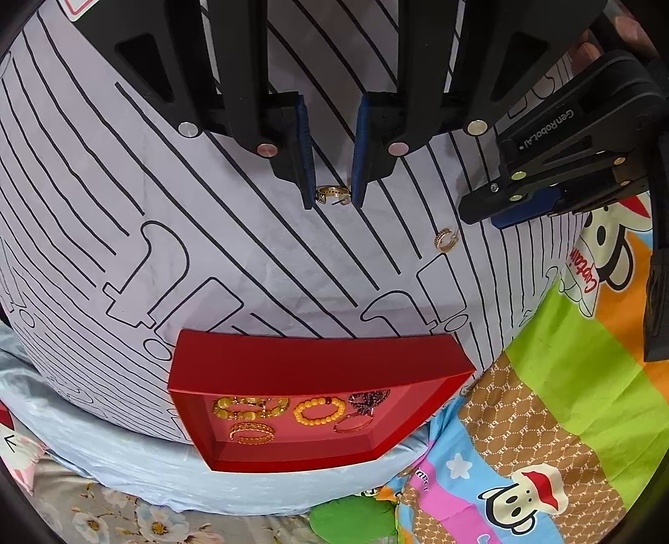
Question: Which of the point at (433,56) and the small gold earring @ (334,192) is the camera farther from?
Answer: small gold earring @ (334,192)

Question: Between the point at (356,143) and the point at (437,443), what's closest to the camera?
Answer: point at (356,143)

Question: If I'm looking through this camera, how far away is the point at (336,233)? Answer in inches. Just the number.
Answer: 5.8

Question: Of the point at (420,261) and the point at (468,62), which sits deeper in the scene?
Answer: point at (420,261)

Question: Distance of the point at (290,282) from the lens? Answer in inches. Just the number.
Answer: 6.2

